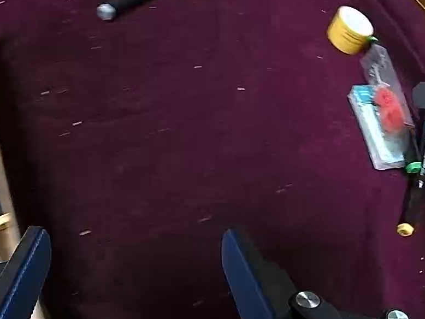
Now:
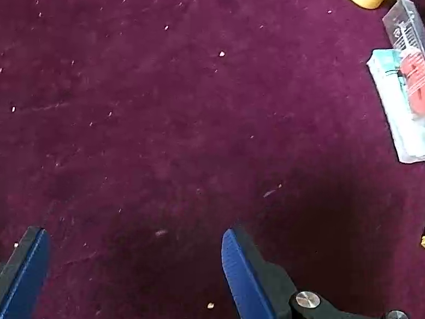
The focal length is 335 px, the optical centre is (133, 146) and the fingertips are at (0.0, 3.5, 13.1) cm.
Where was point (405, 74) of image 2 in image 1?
[378, 103]
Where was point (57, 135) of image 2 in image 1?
[118, 145]
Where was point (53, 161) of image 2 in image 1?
[116, 166]
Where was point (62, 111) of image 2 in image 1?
[121, 125]
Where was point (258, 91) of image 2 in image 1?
[268, 115]
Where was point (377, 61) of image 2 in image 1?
[356, 94]
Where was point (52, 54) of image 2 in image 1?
[109, 80]
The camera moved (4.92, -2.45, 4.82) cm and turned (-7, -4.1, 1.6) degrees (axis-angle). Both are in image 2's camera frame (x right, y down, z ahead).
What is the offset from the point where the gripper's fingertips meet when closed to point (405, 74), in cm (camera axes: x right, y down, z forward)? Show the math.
Same point in image 1: (378, 103)
Lens distortion: too large to triangulate
Depth by eye ~ 16.1 cm
Right of the camera ~ 17.8 cm
Down from the camera ~ -4.7 cm
From the fingertips = (right, down, depth) - fingertips = (17.8, -4.7, 16.1) - (0.0, 3.5, 13.1) = (17.8, -8.2, 3.0) cm
Between the fingers? no
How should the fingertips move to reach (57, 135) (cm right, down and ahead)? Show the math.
Same point in image 1: (118, 145)
Lens distortion: small
With the camera's turn undone = (118, 145) rotated by (7, 4.1, -1.6) degrees = (141, 104)
Parallax in x = 141 - 57 = 84 px
Pixels from centre = 141 - 133 = 8 px
Depth = (focal length * move right - pixels from centre * move ahead) / parallax = (335 * 4.92 - 8 * 4.82) / 84 = (1648.2 - 38.56) / 84 = 1609.64 / 84 = 19.2 cm
Right of the camera = (x - centre x) * depth / focal length = (57 - 133) * 19.2 / 335 = -4.4 cm
Down from the camera = (y - centre y) * depth / focal length = (135 - 146) * 19.2 / 335 = -0.6 cm
From the fingertips = (right, down, depth) - fingertips = (-4.4, -0.6, 19.2) - (0.0, 3.5, 13.1) = (-4.4, -4.1, 6.1) cm
Between the fingers? no
